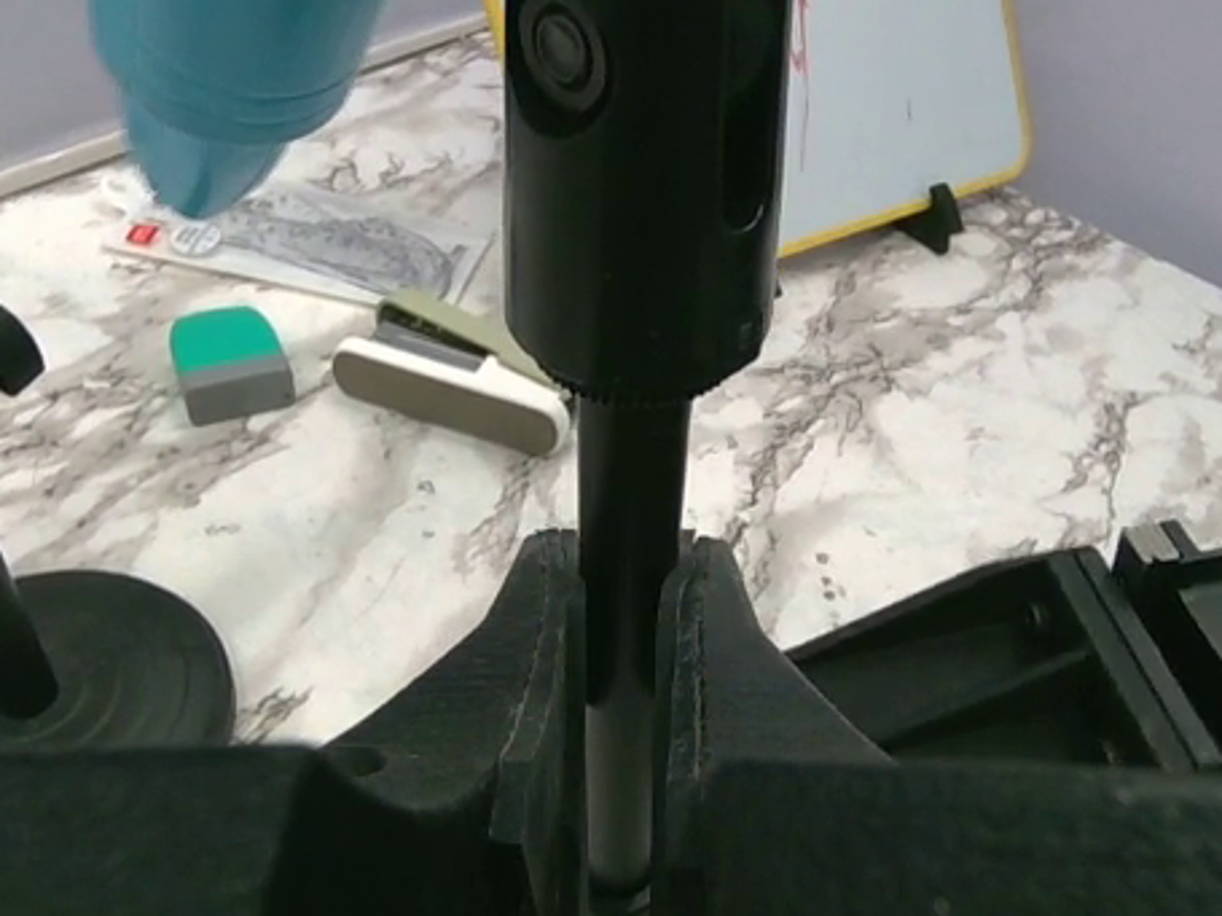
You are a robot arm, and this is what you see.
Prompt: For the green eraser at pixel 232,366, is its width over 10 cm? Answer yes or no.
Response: no

